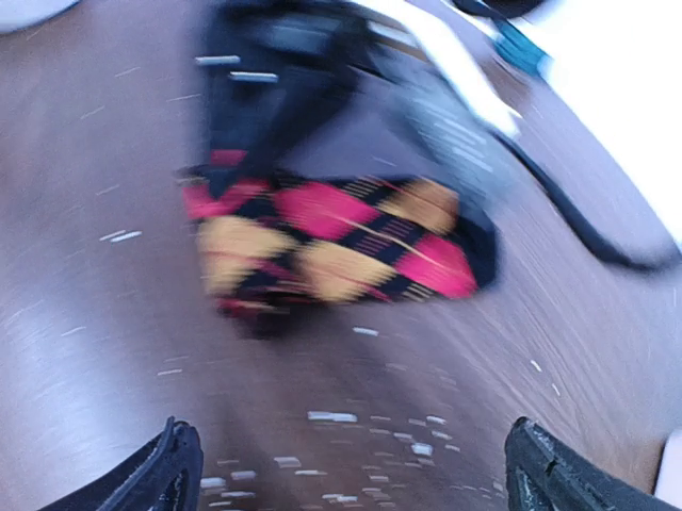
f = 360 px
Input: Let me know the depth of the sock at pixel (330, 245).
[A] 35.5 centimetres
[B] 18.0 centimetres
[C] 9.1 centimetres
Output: B
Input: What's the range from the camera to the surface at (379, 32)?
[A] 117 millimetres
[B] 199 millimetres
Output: A
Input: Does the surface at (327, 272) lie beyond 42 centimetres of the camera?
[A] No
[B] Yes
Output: A
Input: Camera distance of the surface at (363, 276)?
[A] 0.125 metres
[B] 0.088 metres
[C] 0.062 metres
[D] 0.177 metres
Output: D
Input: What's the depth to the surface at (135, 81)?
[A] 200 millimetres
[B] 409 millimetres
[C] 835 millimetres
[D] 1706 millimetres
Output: A
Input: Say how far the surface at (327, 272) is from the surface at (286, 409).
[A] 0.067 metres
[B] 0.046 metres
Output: A
